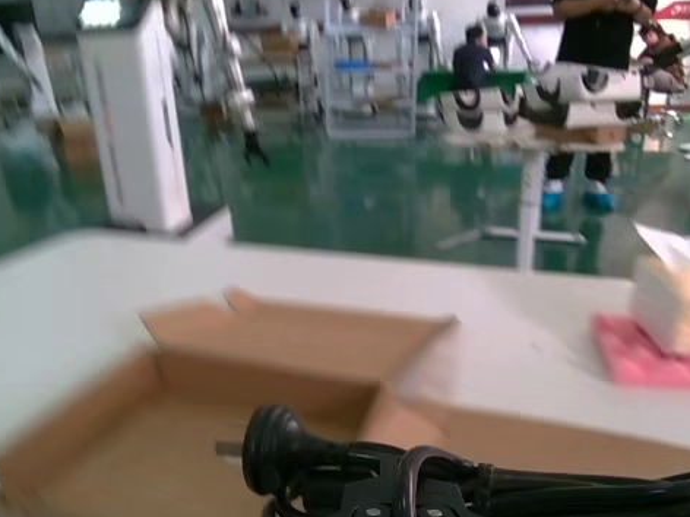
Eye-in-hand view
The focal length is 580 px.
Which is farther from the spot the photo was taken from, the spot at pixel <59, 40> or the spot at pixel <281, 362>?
the spot at pixel <59, 40>

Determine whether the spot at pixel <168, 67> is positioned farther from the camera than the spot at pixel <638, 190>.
no

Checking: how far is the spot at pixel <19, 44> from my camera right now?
707 cm

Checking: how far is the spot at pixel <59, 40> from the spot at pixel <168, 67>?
611 cm

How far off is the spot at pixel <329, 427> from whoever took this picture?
50 cm

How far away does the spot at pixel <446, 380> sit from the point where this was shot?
56 cm

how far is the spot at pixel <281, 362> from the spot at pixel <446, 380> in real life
16 cm

